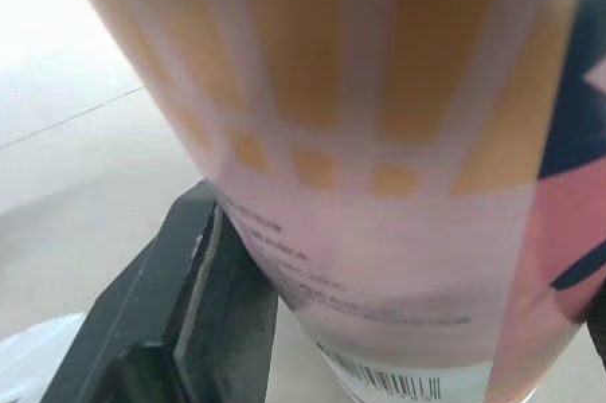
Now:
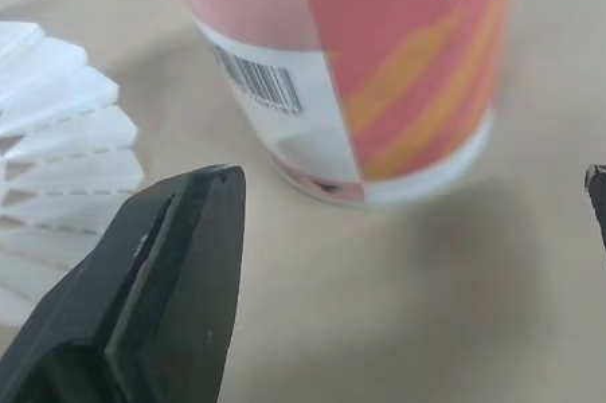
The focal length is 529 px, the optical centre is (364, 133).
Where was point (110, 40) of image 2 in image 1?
hidden
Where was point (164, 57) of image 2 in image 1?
hidden
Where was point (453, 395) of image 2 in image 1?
out of view
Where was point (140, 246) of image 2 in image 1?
on the gripper
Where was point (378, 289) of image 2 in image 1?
out of view
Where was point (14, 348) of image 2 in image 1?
on the gripper
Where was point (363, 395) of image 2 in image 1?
out of view
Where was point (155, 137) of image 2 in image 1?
out of view
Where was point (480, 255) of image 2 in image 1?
out of view
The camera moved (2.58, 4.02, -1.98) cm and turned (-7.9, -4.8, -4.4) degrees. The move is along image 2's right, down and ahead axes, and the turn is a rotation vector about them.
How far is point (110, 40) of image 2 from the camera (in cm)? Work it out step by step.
In image 1: hidden, so can't triangulate
Depth ≈ 15.2 cm
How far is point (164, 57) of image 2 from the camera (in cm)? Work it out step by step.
In image 1: hidden, so can't triangulate
Depth ≈ 14.4 cm
